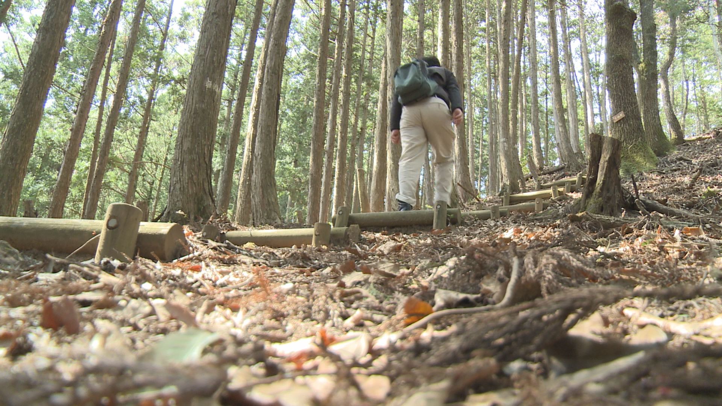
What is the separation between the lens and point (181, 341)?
3.02 feet

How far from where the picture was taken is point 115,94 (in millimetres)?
11711

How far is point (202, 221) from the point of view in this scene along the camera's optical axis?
4645 mm

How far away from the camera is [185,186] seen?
479 cm

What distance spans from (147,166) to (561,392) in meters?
26.6

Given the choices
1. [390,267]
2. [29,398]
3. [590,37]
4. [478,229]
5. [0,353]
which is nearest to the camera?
[29,398]

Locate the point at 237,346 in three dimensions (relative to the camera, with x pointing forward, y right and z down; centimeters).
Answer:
(101, -31, 36)

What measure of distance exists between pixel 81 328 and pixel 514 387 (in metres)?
1.23

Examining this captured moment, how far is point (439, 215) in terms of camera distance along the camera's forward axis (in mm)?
4234

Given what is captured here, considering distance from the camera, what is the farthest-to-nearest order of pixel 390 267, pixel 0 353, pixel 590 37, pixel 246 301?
pixel 590 37
pixel 390 267
pixel 246 301
pixel 0 353

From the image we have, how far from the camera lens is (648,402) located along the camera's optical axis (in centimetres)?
74

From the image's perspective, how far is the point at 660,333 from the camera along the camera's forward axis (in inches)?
41.6

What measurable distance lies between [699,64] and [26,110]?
51.1 m

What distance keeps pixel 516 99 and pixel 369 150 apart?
2141 centimetres

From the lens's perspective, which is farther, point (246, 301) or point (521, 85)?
point (521, 85)

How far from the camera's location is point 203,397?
0.76m

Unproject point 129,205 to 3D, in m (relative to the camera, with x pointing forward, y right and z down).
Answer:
(2.57, -1.48, 0.02)

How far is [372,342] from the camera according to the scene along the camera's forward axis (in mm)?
1160

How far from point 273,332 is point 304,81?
978 inches

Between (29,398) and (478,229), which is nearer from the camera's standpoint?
(29,398)

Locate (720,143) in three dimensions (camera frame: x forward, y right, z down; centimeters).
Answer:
(998, 893, -149)

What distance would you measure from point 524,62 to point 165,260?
31.3 m

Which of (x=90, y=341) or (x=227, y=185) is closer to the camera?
(x=90, y=341)
